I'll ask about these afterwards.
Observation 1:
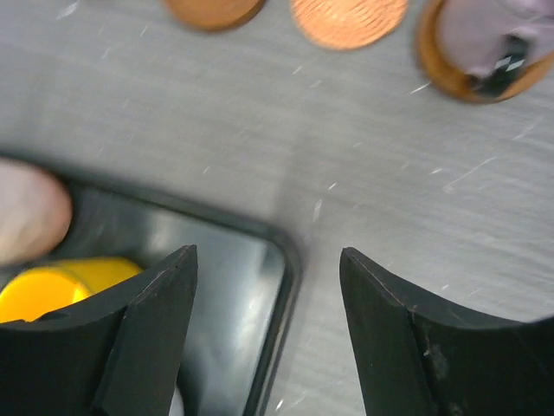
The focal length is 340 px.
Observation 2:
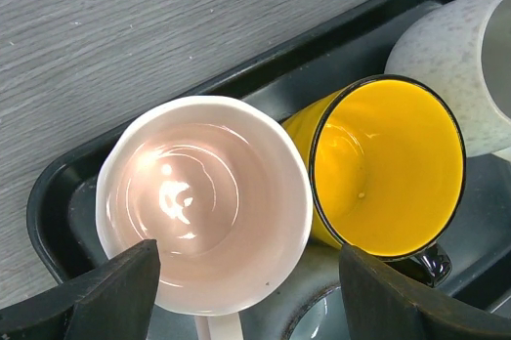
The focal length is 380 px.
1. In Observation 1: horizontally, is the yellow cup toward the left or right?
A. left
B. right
A
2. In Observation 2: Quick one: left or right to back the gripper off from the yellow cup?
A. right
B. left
B
